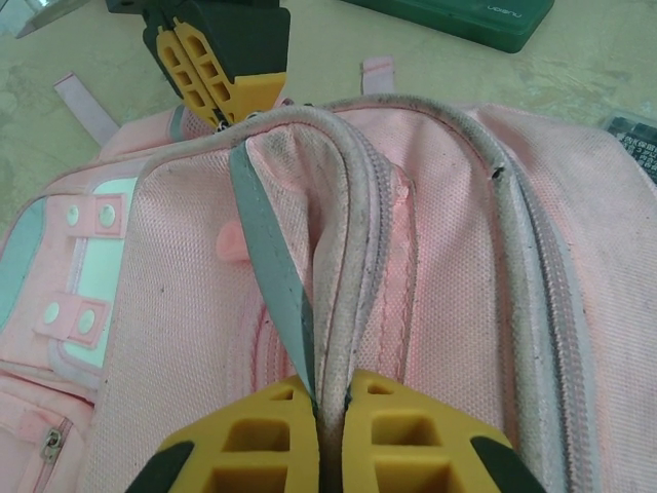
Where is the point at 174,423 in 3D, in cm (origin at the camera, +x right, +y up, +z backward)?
(-5.0, -5.9, -13.2)

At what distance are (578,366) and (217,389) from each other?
4.04 inches

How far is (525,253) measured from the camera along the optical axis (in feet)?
0.311

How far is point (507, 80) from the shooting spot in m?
0.311

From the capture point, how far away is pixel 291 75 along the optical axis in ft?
1.201

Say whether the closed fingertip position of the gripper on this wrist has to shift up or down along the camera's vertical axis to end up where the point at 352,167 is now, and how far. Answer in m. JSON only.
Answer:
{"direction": "up", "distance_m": 0.053}

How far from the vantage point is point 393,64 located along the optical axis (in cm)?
34.3

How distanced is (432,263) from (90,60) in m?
0.493

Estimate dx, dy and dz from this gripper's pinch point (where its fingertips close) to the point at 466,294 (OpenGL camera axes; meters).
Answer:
(0.033, 0.023, -0.007)

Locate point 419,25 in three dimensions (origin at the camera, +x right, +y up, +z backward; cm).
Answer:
(8.4, 19.7, -35.5)

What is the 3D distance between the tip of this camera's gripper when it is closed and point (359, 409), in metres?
0.023

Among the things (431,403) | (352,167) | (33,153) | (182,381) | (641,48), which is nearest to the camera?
(431,403)

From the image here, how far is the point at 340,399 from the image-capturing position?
0.075 meters

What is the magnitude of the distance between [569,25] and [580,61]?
0.127ft

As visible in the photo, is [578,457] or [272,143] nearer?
[578,457]

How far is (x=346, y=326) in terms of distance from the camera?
0.266ft

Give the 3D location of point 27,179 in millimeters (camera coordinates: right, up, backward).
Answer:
(-292, 66, -391)

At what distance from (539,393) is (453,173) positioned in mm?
59

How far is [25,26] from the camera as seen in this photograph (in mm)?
154

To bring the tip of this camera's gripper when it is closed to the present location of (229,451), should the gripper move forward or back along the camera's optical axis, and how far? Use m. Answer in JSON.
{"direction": "back", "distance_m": 0.031}

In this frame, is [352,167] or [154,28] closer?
[352,167]

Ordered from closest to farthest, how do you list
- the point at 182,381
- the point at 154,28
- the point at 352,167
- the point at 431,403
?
the point at 431,403
the point at 352,167
the point at 182,381
the point at 154,28

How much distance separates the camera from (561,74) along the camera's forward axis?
30.3 centimetres

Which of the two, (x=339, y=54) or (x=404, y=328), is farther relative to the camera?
(x=339, y=54)

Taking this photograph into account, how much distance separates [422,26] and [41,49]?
0.441 meters

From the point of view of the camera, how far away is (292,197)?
10.6 cm

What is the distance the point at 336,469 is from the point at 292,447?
0.052ft
